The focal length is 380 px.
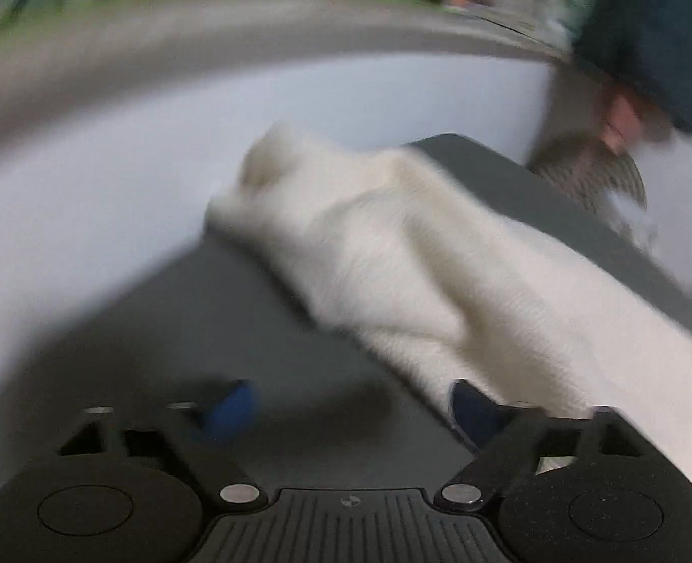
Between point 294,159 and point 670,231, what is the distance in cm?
156.4

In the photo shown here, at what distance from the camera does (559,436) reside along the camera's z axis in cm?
8.1

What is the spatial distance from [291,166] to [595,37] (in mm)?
971

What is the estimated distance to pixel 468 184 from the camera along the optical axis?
13.01 inches

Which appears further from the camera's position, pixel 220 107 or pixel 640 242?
pixel 640 242

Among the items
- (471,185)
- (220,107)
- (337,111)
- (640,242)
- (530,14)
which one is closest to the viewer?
(220,107)

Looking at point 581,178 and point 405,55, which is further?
point 581,178

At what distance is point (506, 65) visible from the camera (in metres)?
0.517

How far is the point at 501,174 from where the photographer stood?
36.8 centimetres

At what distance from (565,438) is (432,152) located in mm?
334

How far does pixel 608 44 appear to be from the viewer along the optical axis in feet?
2.168

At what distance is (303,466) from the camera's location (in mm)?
141

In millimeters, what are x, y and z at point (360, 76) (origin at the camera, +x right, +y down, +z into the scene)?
(10, -154, 257)

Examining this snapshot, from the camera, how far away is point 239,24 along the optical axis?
0.149m

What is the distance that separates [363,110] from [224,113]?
14.2cm

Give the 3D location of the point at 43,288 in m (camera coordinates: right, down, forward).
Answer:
(-0.150, 0.002, 0.145)

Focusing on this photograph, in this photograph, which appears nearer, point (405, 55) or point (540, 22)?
point (405, 55)

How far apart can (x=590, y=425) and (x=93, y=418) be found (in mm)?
130

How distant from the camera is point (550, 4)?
63.4 cm

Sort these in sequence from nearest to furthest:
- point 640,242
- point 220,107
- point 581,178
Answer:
point 220,107 → point 640,242 → point 581,178

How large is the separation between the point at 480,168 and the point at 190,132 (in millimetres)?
292

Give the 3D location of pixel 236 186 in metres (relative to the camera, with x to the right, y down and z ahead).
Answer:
(-0.068, -0.059, 0.228)

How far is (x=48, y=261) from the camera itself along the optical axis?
0.463 feet
